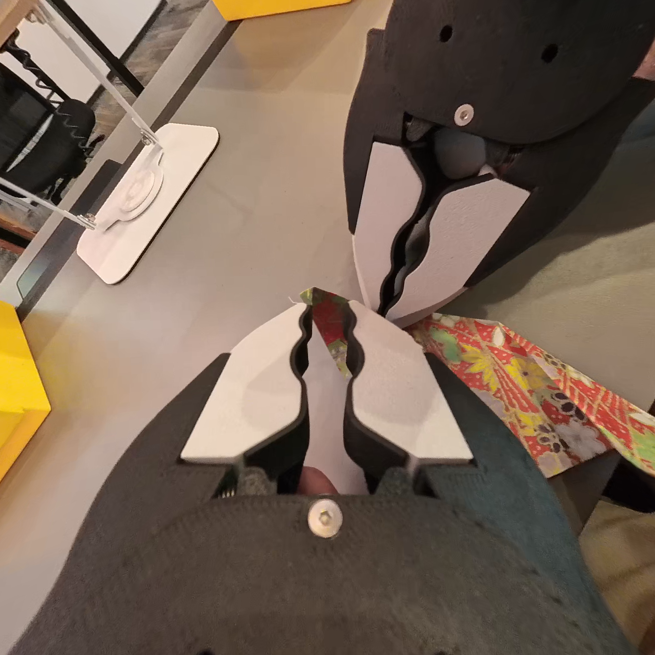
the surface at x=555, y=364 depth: 122 mm
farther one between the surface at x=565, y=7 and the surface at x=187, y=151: The surface at x=187, y=151
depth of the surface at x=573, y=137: 83 mm
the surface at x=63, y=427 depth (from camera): 271 mm
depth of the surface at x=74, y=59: 2929 mm
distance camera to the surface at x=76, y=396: 279 mm
